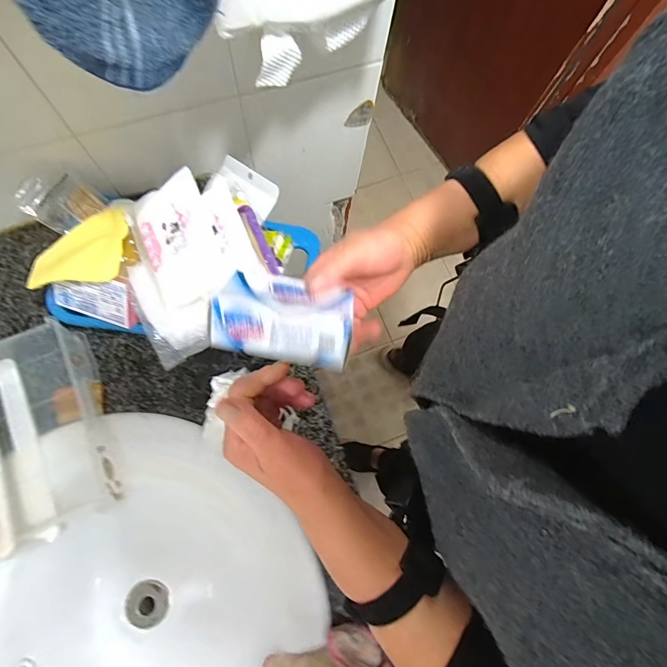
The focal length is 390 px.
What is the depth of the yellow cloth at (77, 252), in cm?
45.1
